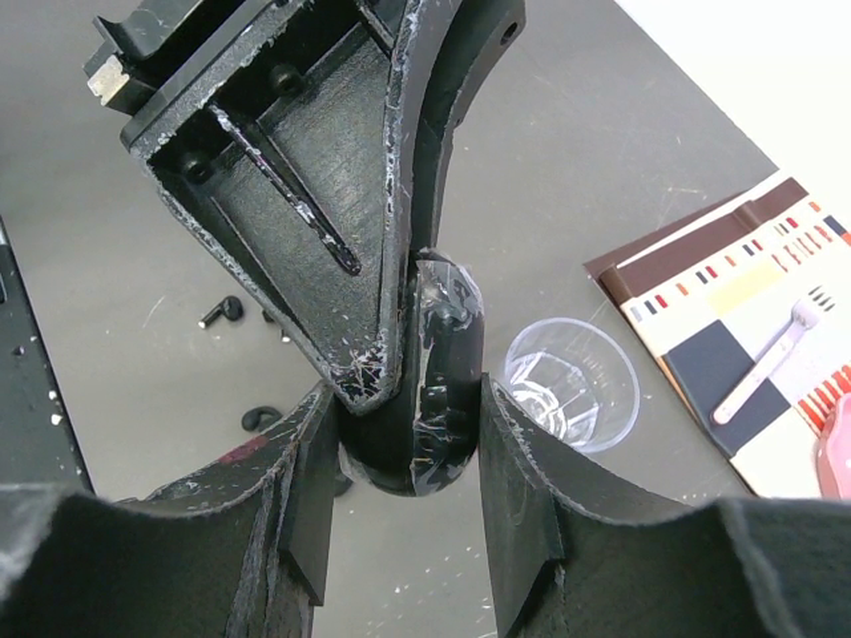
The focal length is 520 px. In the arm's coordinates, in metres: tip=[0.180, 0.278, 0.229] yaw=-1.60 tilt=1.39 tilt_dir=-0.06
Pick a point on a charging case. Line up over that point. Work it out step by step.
Charging case: at (446, 346)
Spot straight below the gripper: (412, 393)
Error right in the image ≈ 0.004 m
Error up in the image ≈ 0.003 m
Image right, in the arm's axes = (cos(yaw), sin(yaw)) = (cos(-1.60), sin(-1.60)) = (-0.029, -1.000)
Image up, in the arm's axes = (-sin(yaw), cos(yaw)) = (1.000, -0.029)
Move = error right × image right + error up × image up = 0.004 × (-0.029, -1.000) + 0.003 × (1.000, -0.029) = (0.003, -0.004) m
Target = tip + move = (0.180, 0.278) + (0.003, -0.004) = (0.183, 0.274) m
Length of the move = √(0.003² + (-0.004)²) = 0.005 m
Already lined up (within 0.02 m)? 0.005 < 0.02, so yes
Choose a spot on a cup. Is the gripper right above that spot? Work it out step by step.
Cup: at (572, 386)
Spot straight below the gripper: (412, 393)
Error right in the image ≈ 0.144 m
Error up in the image ≈ 0.086 m
Image right, in the arm's axes = (cos(yaw), sin(yaw)) = (cos(-1.60), sin(-1.60)) = (-0.029, -1.000)
Image up, in the arm's axes = (-sin(yaw), cos(yaw)) = (1.000, -0.029)
Move = error right × image right + error up × image up = 0.144 × (-0.029, -1.000) + 0.086 × (1.000, -0.029) = (0.082, -0.146) m
Target = tip + move = (0.180, 0.278) + (0.082, -0.146) = (0.262, 0.132) m
Length of the move = √(0.082² + (-0.146)²) = 0.167 m
Lined up (within 0.02 m)? 0.167 ≥ 0.02, so no
